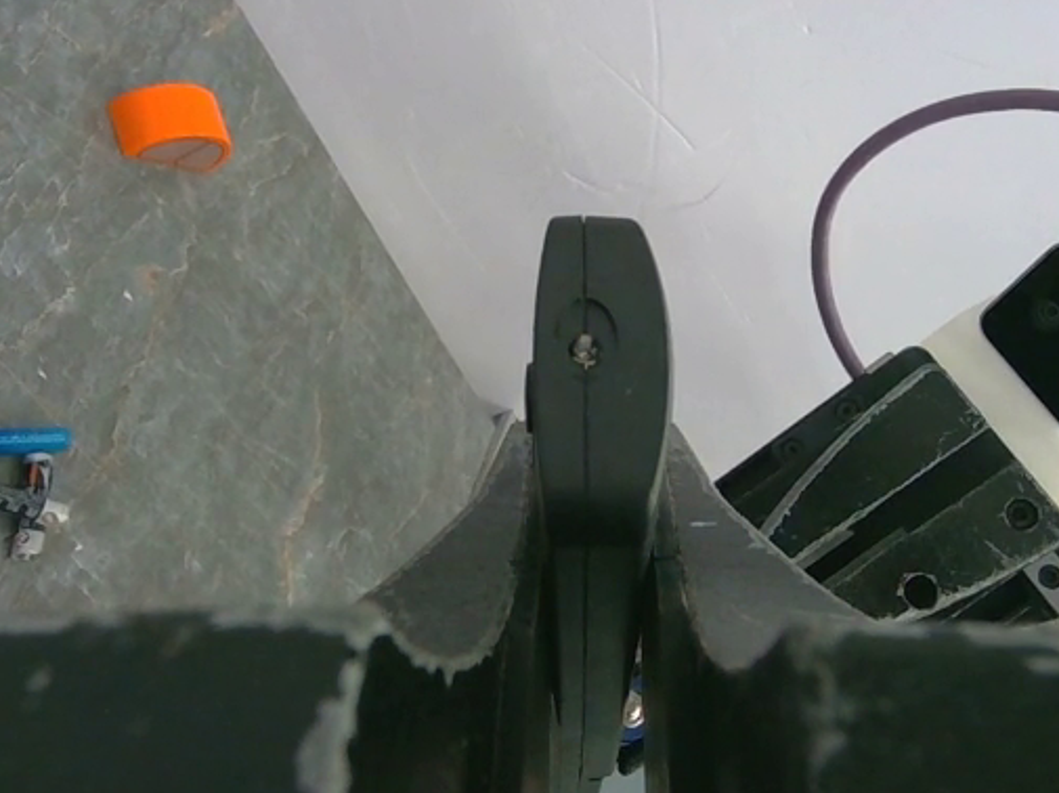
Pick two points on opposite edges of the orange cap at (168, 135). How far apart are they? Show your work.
Physical span ≈ 4.3 cm
Opposite edges: (168, 84), (168, 164)
Apparent span = 164 - 84 = 80 px
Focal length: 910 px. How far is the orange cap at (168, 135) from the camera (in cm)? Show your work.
Depth = focal length × physical span / apparent span = 910 × 4.3 / 80 = 48.9 cm
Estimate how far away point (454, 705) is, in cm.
4.5
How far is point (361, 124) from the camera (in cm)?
72.6
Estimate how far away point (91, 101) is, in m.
0.474
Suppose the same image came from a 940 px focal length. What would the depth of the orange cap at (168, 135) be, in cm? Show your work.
Depth = focal length × physical span / apparent span = 940 × 4.3 / 80 = 50.5 cm
